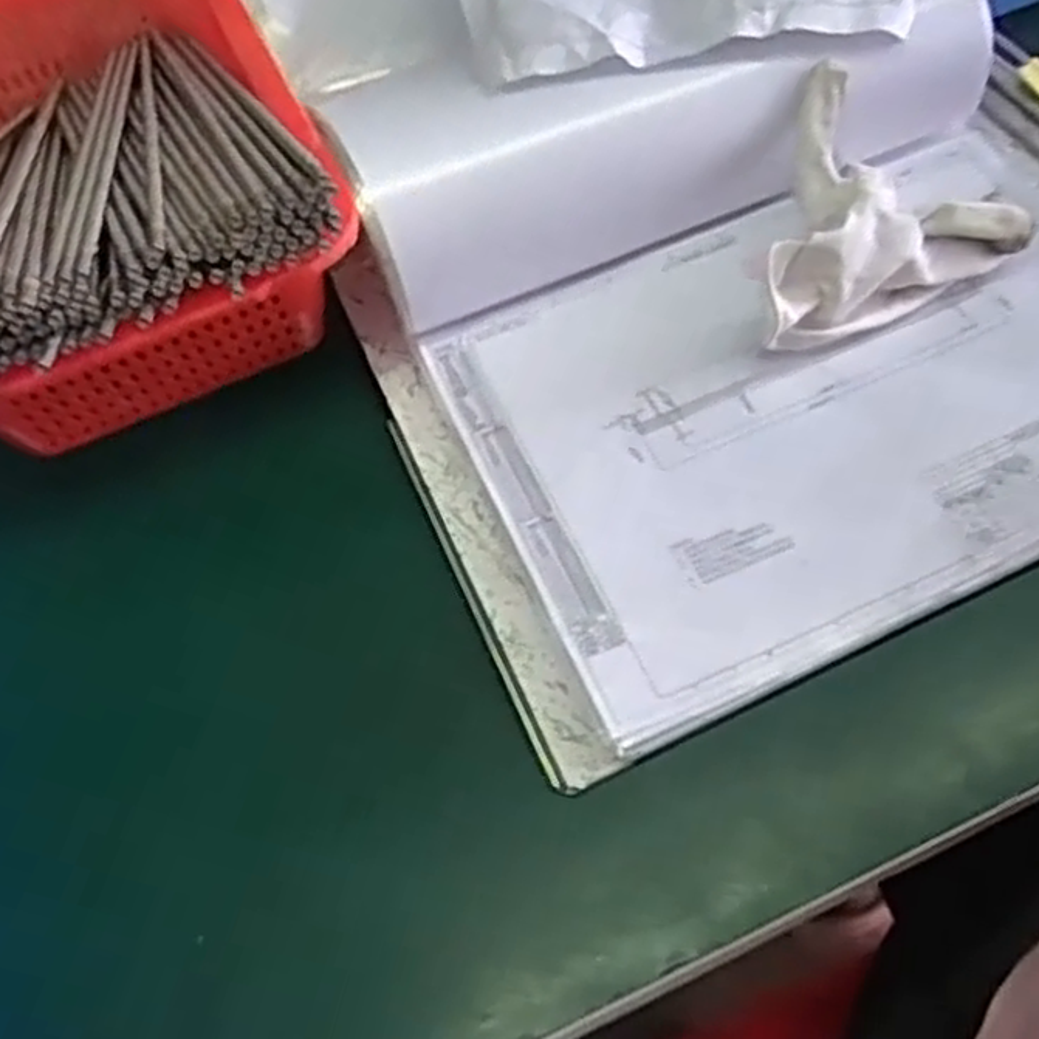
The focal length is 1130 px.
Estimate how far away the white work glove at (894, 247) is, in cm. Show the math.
Edges: (830, 62), (830, 344)
Actual size ≈ 12.4 cm
Size in pixels = 344 - 62 = 282 px
Depth = focal length * actual size / size in pixels = 1130 * 12.4 / 282 = 49.7 cm
